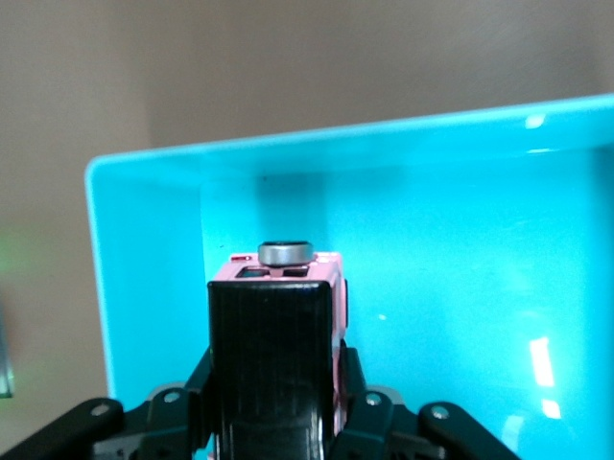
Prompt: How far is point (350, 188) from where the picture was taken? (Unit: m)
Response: 0.263m.

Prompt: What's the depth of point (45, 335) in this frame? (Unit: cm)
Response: 38.5cm.

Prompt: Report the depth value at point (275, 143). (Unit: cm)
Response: 18.9cm.

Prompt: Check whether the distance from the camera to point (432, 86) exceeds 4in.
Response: Yep.

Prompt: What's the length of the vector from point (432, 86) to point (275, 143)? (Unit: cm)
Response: 12.3cm.

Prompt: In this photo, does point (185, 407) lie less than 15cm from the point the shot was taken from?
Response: Yep.

